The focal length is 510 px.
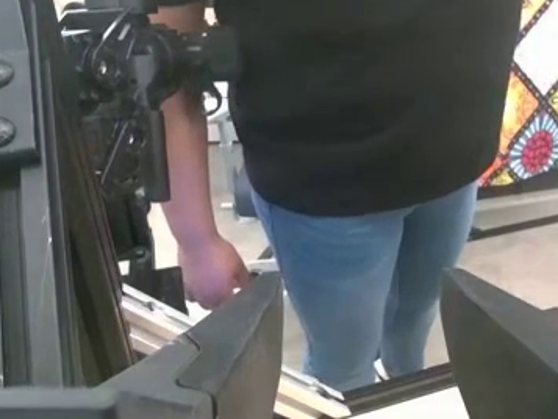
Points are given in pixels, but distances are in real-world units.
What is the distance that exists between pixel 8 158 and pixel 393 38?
38.6 centimetres

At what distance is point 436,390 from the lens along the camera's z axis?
30.1cm

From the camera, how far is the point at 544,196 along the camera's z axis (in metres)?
2.138

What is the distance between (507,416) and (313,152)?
18.54 inches

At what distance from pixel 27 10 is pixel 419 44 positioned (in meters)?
0.387

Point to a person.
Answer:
(346, 102)

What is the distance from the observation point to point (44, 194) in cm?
16.6

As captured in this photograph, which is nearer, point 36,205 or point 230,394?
point 230,394

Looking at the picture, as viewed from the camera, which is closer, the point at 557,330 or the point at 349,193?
the point at 557,330

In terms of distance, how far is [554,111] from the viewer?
1.980 meters

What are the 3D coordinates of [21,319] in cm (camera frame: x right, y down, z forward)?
(-7.7, 3.3, 15.8)

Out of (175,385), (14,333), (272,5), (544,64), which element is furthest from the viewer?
(544,64)

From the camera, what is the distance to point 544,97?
1953 millimetres

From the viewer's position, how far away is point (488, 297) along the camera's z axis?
0.087 m

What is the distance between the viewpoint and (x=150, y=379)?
62 millimetres

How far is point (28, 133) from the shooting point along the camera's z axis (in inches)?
6.60

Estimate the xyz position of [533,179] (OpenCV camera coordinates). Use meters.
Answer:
(1.096, -0.131, 2.097)

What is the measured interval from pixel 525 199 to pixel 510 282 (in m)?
0.617
